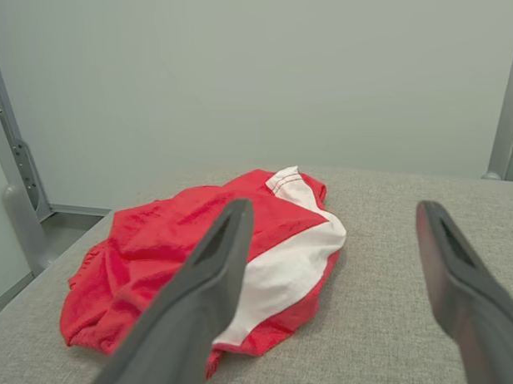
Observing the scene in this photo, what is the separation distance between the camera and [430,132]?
2.288 feet

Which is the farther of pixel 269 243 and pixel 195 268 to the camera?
pixel 269 243

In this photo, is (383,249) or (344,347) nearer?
(344,347)

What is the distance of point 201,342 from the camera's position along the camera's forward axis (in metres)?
0.078

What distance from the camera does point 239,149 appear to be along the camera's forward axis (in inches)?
32.18

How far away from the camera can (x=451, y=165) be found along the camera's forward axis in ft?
2.344

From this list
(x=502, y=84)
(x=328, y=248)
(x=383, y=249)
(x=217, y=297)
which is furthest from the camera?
(x=502, y=84)

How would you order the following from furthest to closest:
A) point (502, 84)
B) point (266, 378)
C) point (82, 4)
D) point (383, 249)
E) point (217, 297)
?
point (82, 4) > point (502, 84) > point (383, 249) > point (266, 378) > point (217, 297)

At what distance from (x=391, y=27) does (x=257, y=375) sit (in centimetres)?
59.2

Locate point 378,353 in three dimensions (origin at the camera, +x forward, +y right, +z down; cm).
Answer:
(23.4, 7.3, 9.7)

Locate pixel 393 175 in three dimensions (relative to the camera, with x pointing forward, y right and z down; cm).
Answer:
(43.6, 15.3, -1.8)

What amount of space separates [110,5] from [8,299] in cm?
54.0

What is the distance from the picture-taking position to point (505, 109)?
0.643m

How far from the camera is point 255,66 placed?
0.731 m

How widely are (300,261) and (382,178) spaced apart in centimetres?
22.5

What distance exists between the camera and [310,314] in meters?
0.250

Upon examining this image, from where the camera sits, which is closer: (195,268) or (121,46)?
(195,268)

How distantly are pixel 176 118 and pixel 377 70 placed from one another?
1.295ft

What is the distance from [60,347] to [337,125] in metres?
0.582

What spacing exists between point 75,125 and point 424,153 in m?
0.702

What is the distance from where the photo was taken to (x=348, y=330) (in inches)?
9.91

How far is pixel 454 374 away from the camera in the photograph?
216 millimetres

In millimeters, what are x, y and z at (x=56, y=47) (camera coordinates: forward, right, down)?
(819, -371, -272)
